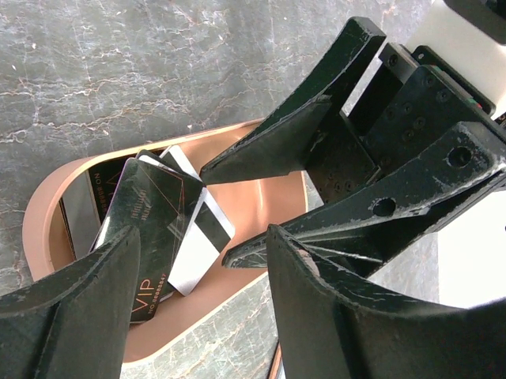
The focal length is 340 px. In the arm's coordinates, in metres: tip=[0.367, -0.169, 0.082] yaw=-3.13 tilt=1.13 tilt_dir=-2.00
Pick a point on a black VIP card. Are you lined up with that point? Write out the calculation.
Black VIP card: at (157, 193)
Going straight down, the gripper lands at: (155, 230)
Error right in the image: about -0.003 m
Error up in the image: about 0.019 m
Image right, in the arm's axes = (cos(yaw), sin(yaw)) = (cos(-3.13), sin(-3.13)) = (-1.000, -0.012)
Image up, in the arm's axes = (-sin(yaw), cos(yaw)) = (0.012, -1.000)
Move = error right * image right + error up * image up = -0.003 * (-1.000, -0.012) + 0.019 * (0.012, -1.000) = (0.003, -0.019) m
Target = tip + move = (0.367, -0.169) + (0.003, -0.019) = (0.370, -0.188) m
Length of the move = sqrt(0.003^2 + (-0.019)^2) = 0.019 m
Lined up (within 0.02 m)? 0.019 < 0.02, so yes
